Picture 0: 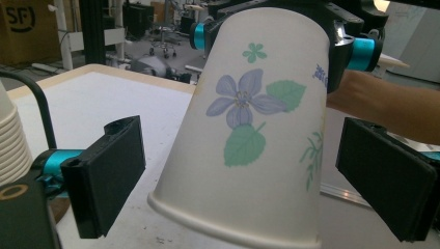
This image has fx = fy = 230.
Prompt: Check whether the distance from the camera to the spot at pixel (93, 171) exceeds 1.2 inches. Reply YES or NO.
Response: YES

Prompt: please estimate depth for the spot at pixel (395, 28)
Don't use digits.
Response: One hundred forty-eight inches

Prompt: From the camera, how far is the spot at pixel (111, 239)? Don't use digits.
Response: Eight inches

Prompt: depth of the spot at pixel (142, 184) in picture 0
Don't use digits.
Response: Eleven inches

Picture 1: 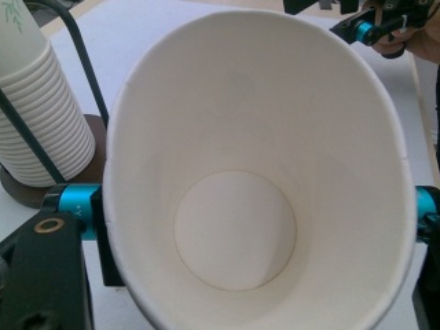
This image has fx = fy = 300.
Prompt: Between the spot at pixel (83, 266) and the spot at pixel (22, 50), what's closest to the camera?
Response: The spot at pixel (83, 266)

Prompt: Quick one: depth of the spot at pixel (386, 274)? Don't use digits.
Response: Three inches

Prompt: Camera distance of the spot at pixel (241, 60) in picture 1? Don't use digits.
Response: Four inches

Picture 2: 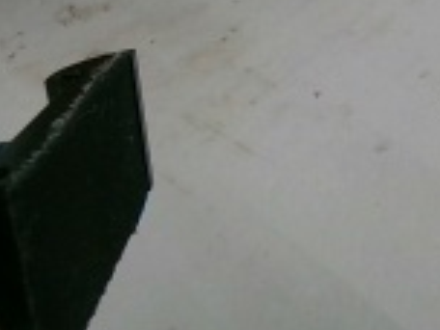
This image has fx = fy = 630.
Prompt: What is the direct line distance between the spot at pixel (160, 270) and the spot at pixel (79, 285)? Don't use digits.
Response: Three inches

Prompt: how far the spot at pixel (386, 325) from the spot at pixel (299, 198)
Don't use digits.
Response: Two inches

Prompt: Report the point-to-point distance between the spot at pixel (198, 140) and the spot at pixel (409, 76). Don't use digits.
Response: Three inches

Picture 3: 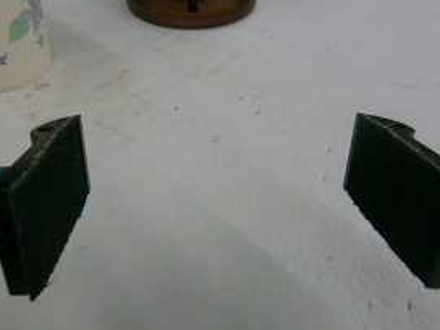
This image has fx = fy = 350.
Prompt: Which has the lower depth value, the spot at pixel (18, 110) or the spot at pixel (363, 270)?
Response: The spot at pixel (363, 270)

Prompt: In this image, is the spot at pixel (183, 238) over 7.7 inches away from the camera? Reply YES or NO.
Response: NO

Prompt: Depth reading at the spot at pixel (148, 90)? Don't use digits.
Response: Eight inches

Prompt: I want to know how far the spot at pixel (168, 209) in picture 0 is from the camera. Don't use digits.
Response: Three inches

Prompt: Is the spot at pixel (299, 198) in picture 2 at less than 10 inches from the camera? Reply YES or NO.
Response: YES

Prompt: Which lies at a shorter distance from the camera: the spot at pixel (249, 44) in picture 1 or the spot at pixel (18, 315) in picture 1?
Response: The spot at pixel (18, 315) in picture 1

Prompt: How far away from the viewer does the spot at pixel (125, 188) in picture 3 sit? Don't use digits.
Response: Six inches

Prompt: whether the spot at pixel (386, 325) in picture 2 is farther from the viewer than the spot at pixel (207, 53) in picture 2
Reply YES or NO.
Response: NO

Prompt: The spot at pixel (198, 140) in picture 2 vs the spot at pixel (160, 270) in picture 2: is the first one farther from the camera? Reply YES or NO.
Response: YES

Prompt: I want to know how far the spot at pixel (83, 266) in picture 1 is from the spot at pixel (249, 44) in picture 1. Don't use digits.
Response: Three inches

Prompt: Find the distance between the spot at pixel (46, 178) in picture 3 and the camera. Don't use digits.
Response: Three inches

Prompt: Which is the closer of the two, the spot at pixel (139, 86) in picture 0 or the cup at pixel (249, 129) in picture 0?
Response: The cup at pixel (249, 129) in picture 0

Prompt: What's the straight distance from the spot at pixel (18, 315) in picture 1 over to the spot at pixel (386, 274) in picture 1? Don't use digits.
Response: Three inches

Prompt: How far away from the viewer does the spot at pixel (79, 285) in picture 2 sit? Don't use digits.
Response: Three inches

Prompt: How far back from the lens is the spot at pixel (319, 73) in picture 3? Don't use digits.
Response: Nine inches

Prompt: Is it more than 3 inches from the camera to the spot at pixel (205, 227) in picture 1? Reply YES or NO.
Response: YES

